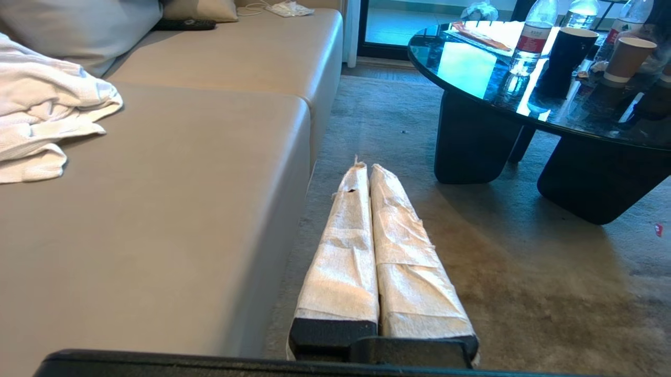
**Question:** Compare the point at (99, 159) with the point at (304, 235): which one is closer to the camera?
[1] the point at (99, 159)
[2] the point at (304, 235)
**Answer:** [1] the point at (99, 159)

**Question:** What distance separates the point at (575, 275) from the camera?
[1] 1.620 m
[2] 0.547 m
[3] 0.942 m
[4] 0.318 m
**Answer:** [3] 0.942 m

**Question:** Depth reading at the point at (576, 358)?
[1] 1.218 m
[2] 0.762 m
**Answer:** [2] 0.762 m

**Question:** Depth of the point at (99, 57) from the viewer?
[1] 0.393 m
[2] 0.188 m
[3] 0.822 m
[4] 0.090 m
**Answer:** [3] 0.822 m

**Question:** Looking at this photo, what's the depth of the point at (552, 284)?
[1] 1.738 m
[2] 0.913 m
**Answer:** [2] 0.913 m

